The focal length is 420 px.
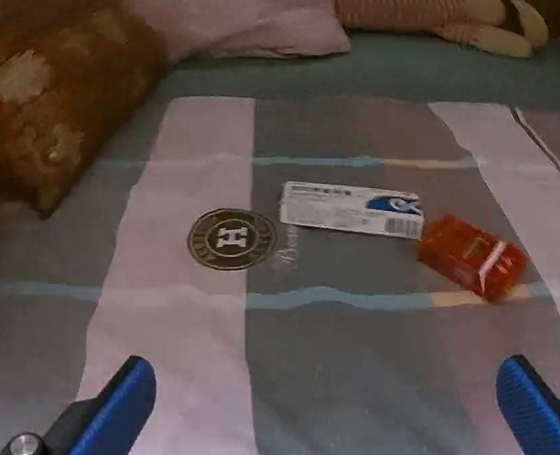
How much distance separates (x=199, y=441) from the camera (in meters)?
0.237

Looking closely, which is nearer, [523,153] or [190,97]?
[523,153]

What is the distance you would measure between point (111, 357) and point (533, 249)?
400mm

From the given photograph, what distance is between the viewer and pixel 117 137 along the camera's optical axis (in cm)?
54.0

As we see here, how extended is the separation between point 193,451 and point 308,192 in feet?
0.844

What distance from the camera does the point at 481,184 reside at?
1.482 ft

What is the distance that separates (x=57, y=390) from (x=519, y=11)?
128.7 centimetres

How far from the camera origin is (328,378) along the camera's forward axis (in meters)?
0.273

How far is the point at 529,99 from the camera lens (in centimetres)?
69.1

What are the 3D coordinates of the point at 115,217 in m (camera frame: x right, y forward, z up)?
(-0.171, 0.409, 0.012)

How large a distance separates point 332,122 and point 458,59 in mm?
493

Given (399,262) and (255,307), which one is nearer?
(255,307)

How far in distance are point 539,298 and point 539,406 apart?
0.297m

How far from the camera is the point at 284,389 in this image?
267mm

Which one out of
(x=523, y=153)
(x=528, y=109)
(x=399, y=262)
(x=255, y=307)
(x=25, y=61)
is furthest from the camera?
(x=528, y=109)

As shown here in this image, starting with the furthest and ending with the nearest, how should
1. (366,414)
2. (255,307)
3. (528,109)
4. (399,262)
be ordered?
(528,109) → (399,262) → (255,307) → (366,414)

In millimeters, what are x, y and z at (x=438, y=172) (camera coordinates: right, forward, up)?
(188, 468, 67)

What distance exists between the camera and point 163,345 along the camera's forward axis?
29.4 cm

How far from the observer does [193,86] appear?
0.678 m

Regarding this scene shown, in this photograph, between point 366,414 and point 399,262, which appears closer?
point 366,414

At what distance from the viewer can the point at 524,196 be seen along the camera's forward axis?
1.429ft

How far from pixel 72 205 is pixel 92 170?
0.069m

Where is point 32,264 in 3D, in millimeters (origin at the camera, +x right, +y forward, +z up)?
(-245, 358, -34)
